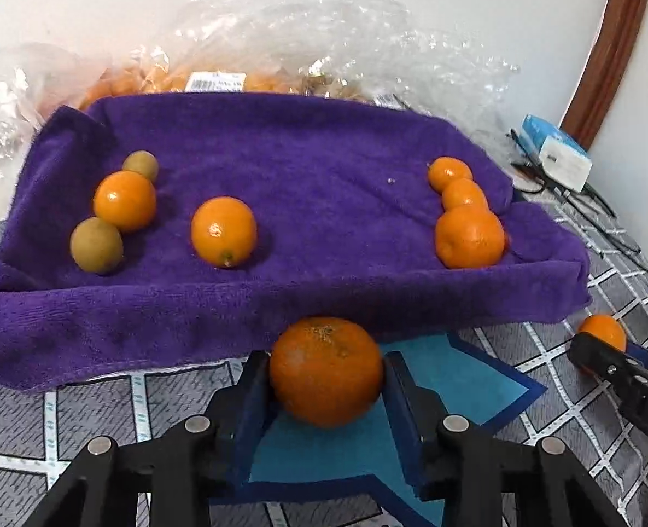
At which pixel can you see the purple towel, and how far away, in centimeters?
[276,157], 23.9 centimeters

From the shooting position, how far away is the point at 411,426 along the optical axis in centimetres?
7.6

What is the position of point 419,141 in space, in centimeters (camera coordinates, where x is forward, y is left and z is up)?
(29.7, -9.0, 11.6)

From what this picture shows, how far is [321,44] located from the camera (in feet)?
1.055

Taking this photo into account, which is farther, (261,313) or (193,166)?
(193,166)

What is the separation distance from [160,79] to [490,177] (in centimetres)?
32.2

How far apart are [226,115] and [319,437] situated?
238 millimetres

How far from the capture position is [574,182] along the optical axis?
0.381 m

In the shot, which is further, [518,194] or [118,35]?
[118,35]

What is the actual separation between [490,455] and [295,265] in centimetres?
12.6

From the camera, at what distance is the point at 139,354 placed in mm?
109

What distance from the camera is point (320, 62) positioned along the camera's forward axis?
32.7 centimetres

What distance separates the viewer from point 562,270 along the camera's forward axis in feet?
0.554

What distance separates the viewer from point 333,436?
11.6 cm

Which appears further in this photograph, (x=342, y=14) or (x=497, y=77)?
(x=497, y=77)

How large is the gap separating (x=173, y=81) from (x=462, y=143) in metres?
0.286

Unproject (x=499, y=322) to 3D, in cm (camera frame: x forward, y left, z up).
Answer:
(17.3, -10.1, -3.3)

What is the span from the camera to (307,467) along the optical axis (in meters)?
0.105
